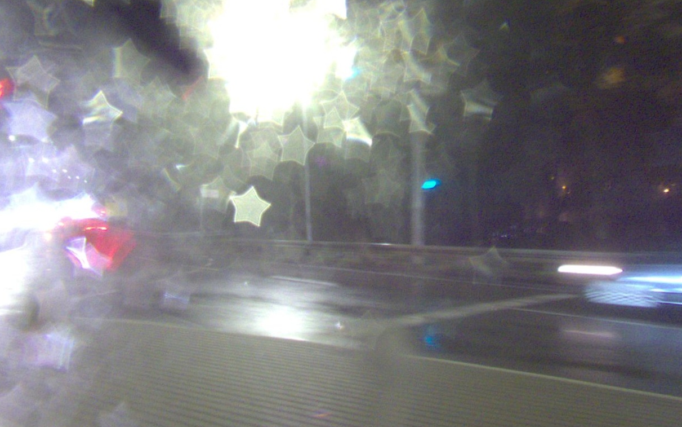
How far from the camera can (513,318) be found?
8.47 metres

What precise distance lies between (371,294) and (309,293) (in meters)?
1.27

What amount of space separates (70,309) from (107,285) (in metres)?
3.89

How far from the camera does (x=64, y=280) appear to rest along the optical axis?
14591 millimetres

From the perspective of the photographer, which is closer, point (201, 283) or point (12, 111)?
point (12, 111)

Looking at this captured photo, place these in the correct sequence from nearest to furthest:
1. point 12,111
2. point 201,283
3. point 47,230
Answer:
point 12,111, point 201,283, point 47,230

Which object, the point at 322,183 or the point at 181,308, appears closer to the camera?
the point at 181,308

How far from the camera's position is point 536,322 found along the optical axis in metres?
8.22

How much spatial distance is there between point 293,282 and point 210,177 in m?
26.8

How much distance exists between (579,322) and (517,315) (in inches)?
37.6

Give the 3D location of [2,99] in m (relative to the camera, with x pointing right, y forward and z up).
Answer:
(-4.74, 7.53, 1.56)

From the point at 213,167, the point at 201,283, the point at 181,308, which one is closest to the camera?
the point at 181,308

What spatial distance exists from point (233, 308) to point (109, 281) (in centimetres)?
614

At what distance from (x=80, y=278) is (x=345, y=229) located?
14.5 meters

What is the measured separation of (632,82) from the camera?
15.1 metres

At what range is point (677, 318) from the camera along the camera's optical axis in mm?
8783

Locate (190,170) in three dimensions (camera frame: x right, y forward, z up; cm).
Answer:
(-1082, 3962, 297)

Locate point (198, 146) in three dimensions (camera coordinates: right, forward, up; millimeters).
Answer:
(-9206, 35644, 4214)

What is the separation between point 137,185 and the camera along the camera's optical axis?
163 ft

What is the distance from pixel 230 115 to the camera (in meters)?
38.5

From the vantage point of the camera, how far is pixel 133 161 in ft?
170

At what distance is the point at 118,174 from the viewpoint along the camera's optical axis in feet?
167

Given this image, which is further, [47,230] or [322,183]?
[47,230]
